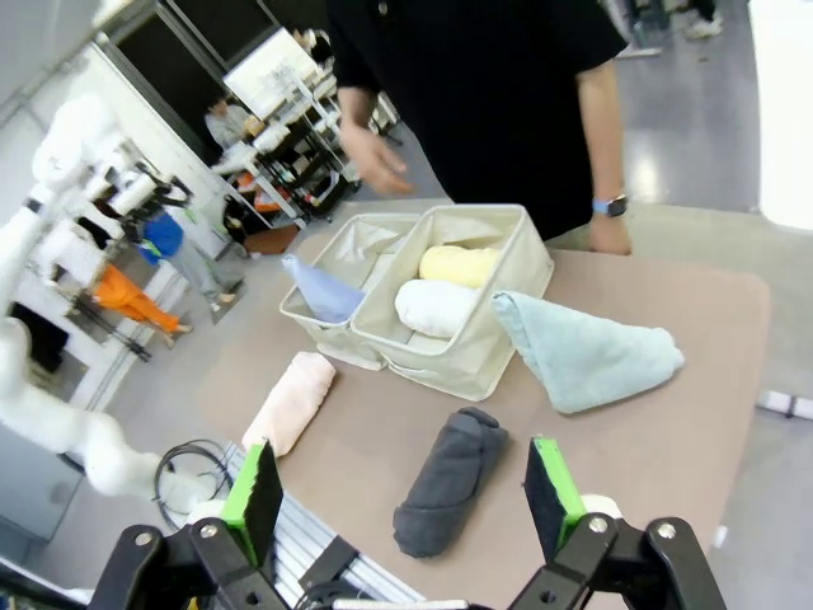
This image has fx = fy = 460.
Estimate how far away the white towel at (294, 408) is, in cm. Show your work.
Physical size ≈ 9.1 cm
Endpoints: (269, 393), (310, 418)
Apparent size = √((310 − 269)² + (418 − 393)²) = 48 px
Depth = focal length × physical size / apparent size = 460 × 9.1 / 48 = 87.2 cm
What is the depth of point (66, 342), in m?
3.37
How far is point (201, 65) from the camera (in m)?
3.73
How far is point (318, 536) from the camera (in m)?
0.86
